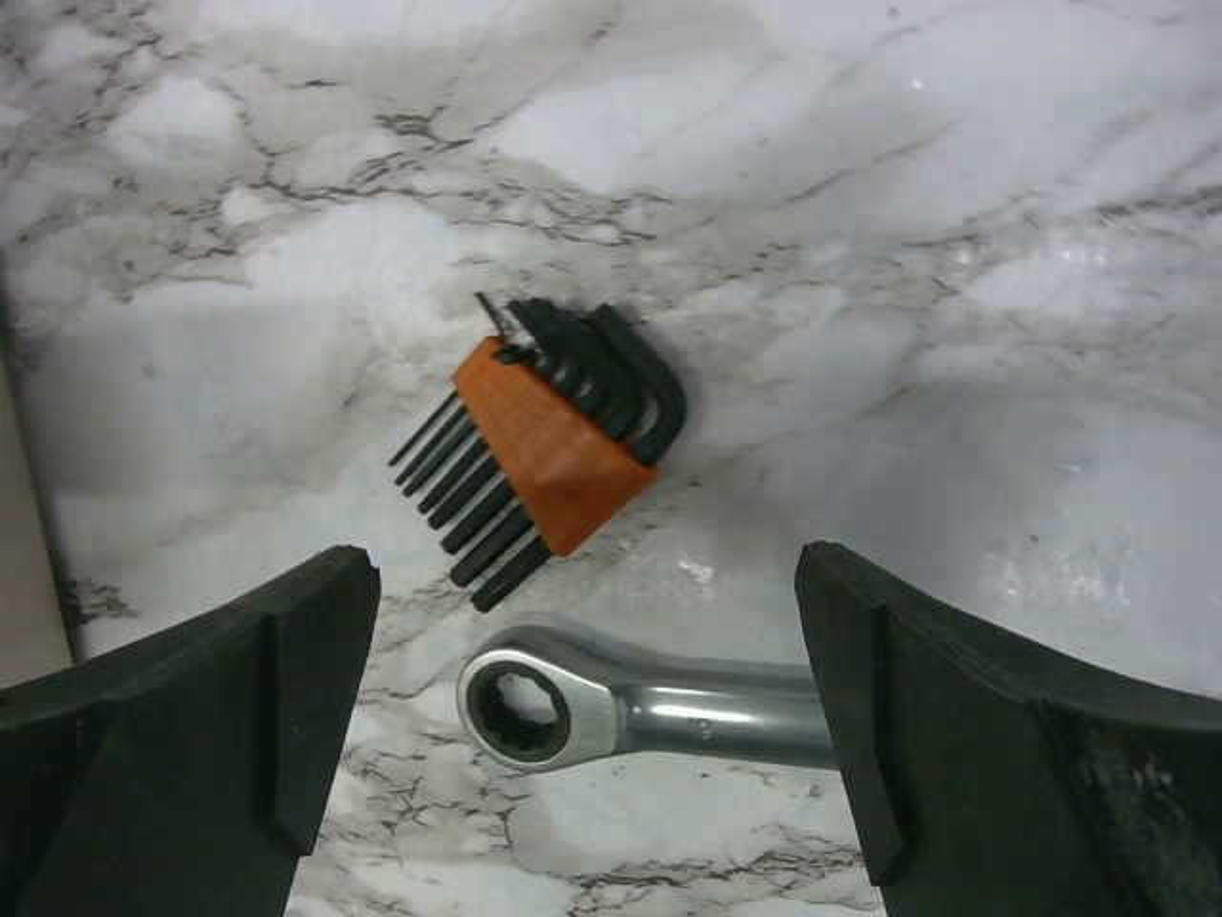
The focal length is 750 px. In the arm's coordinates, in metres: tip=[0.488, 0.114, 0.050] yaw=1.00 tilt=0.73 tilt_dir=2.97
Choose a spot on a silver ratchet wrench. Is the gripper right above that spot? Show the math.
Silver ratchet wrench: at (621, 698)
Going straight down, the gripper lands at: (632, 520)
Error right in the image ≈ -0.001 m
Error up in the image ≈ -0.043 m
Image right, in the arm's axes = (cos(yaw), sin(yaw)) = (cos(1.00), sin(1.00)) = (0.540, 0.841)
Image up, in the arm's axes = (-sin(yaw), cos(yaw)) = (-0.841, 0.540)
Move = error right × image right + error up × image up = -0.001 × (0.540, 0.841) + (-0.043) × (-0.841, 0.540) = (0.036, -0.024) m
New position = tip + move = (0.488, 0.114) + (0.036, -0.024) = (0.524, 0.090) m
Distance to move = √(0.036² + (-0.024)²) = 0.043 m
Lined up (within 0.02 m)? 0.043 ≥ 0.02, so no
